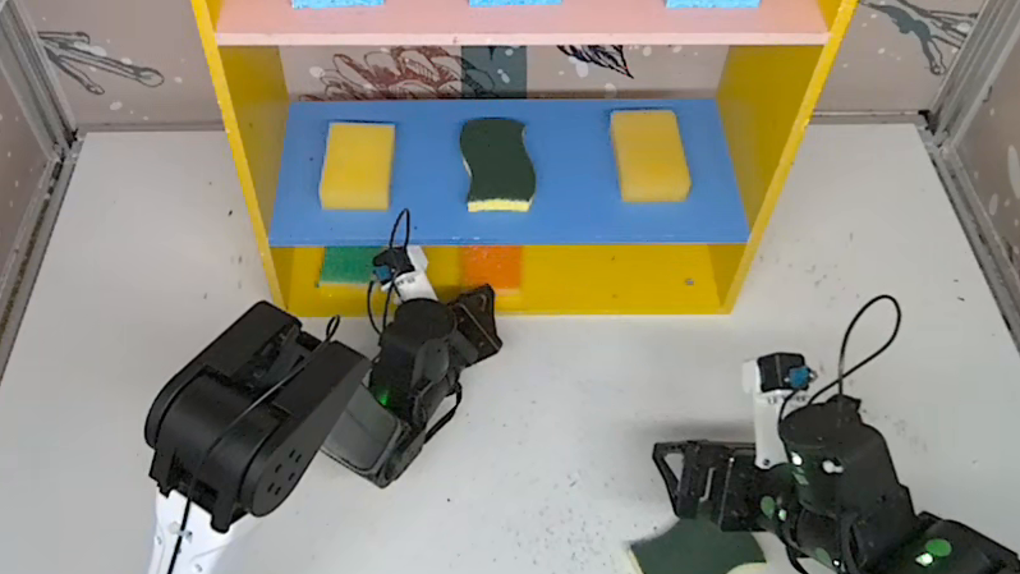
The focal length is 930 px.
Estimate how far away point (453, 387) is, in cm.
91.6
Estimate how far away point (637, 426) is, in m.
0.953
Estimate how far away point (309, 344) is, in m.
0.658
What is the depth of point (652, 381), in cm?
99.2
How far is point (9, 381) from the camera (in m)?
1.005
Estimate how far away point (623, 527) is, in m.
0.891
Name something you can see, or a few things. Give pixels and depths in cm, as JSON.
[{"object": "yellow sponge on scourers", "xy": [652, 160], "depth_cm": 97.7}]
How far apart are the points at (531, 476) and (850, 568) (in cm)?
35.0
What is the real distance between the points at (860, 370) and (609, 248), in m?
0.400
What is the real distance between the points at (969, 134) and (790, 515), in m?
0.765
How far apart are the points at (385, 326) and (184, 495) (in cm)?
26.5
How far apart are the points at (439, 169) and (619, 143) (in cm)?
19.4
